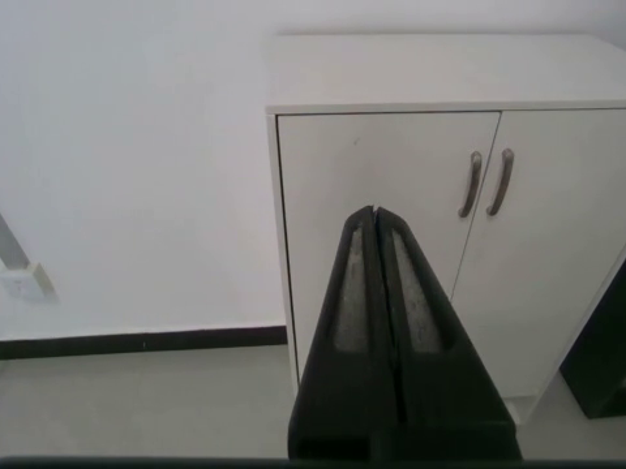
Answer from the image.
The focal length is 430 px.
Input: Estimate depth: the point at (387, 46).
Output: 57.4cm
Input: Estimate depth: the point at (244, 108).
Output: 68.6cm
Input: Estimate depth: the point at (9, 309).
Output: 95.3cm
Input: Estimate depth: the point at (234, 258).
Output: 88.3cm
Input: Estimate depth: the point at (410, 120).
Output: 42.9cm
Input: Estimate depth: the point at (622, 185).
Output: 49.7cm
